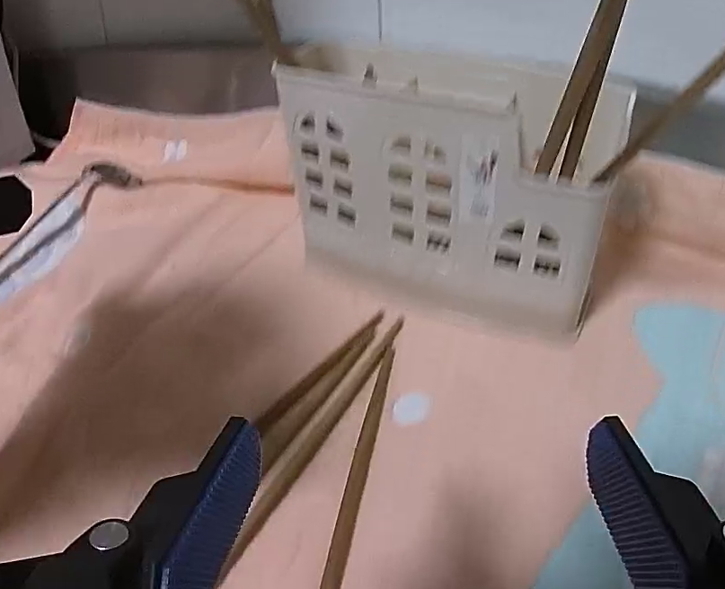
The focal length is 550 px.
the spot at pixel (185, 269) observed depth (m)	0.385
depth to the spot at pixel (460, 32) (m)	0.367
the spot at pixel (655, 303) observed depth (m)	0.328
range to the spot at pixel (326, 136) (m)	0.298
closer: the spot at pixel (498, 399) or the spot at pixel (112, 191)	spot at pixel (498, 399)
